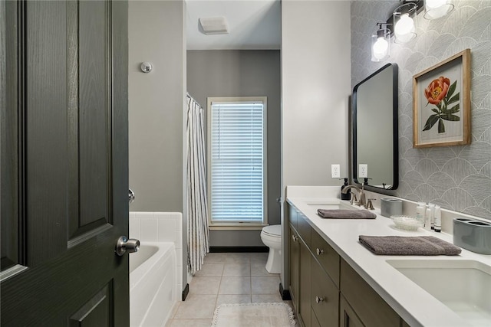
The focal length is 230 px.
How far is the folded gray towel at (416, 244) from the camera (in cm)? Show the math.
Endpoints: (363, 245), (456, 246)
Real size ~ 33.2 cm
Size in the image = sqrt((456 - 363)**2 + (246 - 245)**2) = 93 px
Distance from the camera = focal length * real size / size in the image = 230 * 33.2 / 93 = 82.1 cm
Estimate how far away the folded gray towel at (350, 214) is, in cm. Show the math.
Endpoints: (317, 214), (375, 214)
Real size ~ 34.1 cm
Size in the image = 375 - 317 = 58 px
Distance from the camera = focal length * real size / size in the image = 230 * 34.1 / 58 = 135.2 cm
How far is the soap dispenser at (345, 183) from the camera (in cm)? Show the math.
Endpoints: (346, 177), (345, 200)
Real size ~ 19.5 cm
Size in the image = sqrt((346 - 345)**2 + (200 - 177)**2) = 23 px
Distance from the camera = focal length * real size / size in the image = 230 * 19.5 / 23 = 195.0 cm
